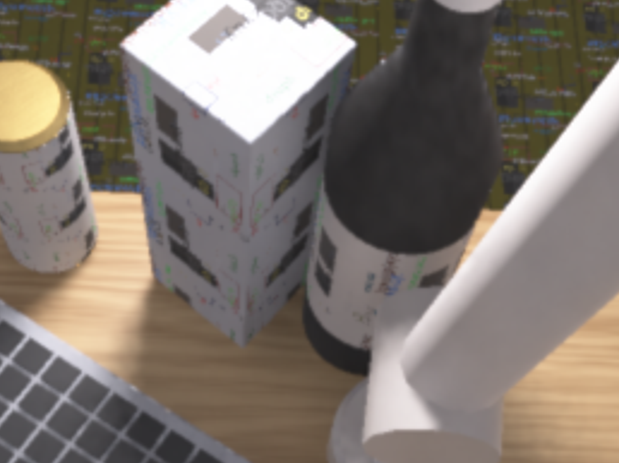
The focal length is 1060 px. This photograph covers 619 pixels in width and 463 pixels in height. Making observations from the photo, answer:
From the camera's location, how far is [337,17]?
1926 millimetres

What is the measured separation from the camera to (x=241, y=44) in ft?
1.48

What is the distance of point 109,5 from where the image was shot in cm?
190.0

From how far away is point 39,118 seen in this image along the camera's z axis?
51.8 cm

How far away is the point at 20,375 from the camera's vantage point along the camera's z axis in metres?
0.58

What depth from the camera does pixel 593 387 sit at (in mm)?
616

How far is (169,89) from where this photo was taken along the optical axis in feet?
1.46
